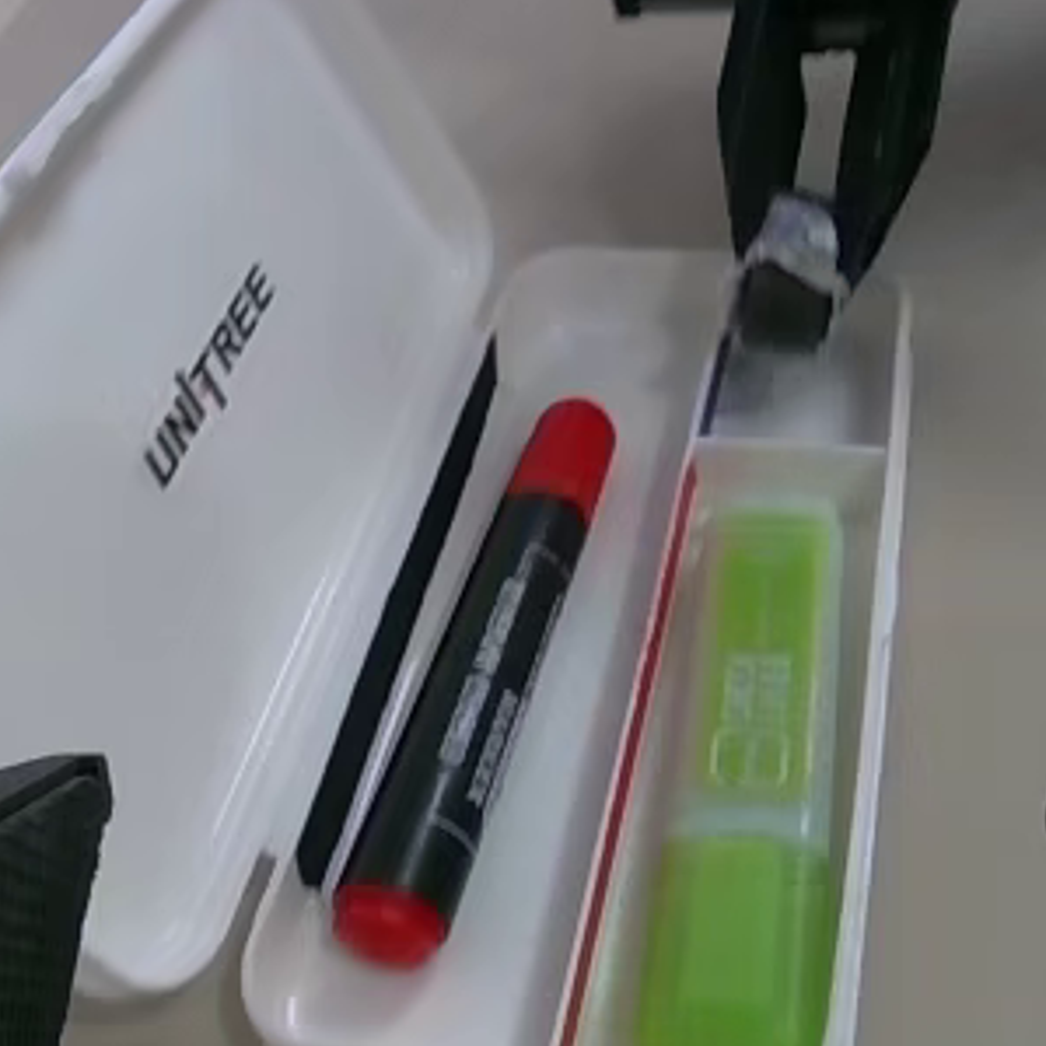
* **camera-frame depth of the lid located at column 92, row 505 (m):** 0.22
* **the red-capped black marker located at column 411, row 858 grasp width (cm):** 2
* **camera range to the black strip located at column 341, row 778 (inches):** 10
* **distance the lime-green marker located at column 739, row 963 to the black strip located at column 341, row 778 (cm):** 8
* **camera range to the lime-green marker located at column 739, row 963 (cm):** 21
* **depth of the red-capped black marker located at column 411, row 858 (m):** 0.23
